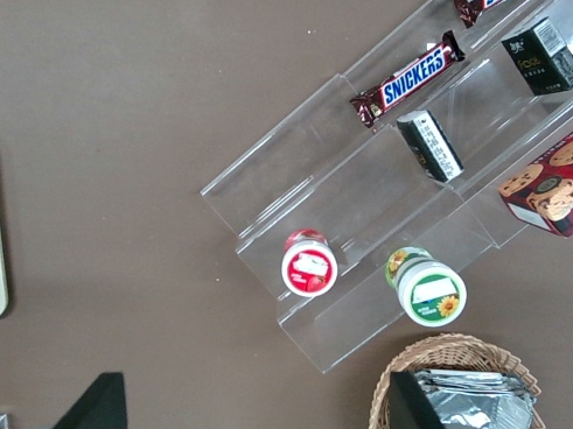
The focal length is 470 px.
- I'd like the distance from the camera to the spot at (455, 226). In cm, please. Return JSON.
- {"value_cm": 53.7}
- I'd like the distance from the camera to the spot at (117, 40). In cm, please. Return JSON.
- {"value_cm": 56.3}
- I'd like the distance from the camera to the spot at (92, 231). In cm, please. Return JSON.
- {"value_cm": 60.8}
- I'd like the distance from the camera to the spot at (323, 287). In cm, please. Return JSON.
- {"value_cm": 40.5}
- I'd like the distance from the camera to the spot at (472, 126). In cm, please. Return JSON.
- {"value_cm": 58.0}
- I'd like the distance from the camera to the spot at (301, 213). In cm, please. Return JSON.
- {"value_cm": 59.2}
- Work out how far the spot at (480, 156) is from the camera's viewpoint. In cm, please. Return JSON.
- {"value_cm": 57.5}
